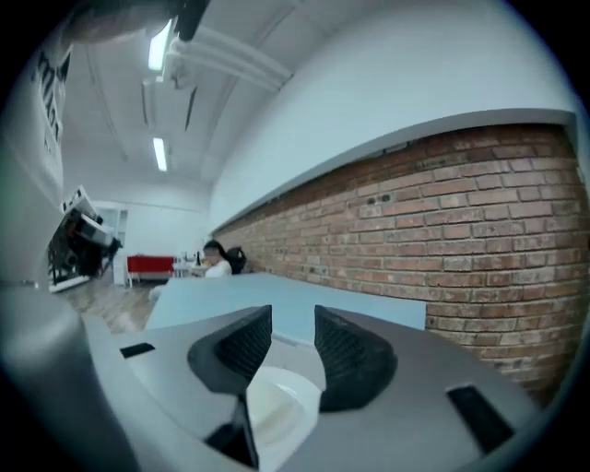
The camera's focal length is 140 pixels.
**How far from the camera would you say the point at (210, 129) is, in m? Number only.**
1.847

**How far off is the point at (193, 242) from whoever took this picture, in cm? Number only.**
318.0

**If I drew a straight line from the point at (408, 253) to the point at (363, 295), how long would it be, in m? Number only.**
0.275

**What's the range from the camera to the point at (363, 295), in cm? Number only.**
58.5

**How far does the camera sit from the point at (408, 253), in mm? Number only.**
480

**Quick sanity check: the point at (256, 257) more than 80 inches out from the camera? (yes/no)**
No.

